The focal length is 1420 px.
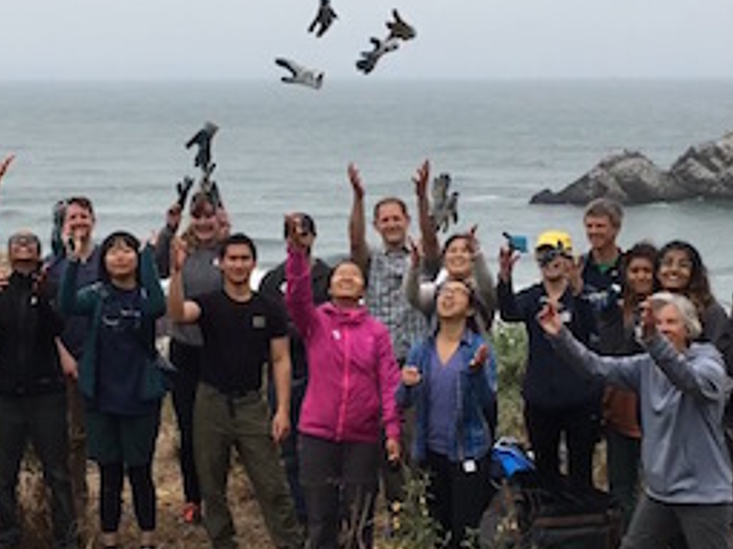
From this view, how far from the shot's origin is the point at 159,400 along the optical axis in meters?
6.57

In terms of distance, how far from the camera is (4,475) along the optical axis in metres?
6.62

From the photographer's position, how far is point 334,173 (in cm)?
6602

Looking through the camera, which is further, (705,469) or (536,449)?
(536,449)

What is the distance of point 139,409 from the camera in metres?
6.47

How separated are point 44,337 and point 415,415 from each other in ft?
5.70

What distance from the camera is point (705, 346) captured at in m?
5.25

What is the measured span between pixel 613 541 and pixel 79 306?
2.63 m

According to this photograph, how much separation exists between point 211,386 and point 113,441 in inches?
22.1

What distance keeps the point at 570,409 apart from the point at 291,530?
54.9 inches

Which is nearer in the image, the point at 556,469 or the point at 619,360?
the point at 619,360

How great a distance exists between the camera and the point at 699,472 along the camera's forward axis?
5226mm

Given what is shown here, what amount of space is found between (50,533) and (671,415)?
10.5ft

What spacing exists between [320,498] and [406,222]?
140 cm

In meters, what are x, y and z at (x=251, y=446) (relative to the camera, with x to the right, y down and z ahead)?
(-0.52, 0.78, 6.42)

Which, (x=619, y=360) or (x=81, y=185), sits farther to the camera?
(x=81, y=185)

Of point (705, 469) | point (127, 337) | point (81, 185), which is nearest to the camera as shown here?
point (705, 469)

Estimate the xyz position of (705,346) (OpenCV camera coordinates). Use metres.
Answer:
(1.23, 0.26, 5.25)

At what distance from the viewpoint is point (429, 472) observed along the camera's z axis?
5.89m

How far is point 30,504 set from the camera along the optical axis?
22.8 feet

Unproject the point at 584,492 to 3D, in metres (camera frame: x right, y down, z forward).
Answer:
(0.96, 0.96, 6.30)

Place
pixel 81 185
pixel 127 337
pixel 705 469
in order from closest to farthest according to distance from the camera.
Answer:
1. pixel 705 469
2. pixel 127 337
3. pixel 81 185

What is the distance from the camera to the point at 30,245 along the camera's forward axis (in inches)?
255
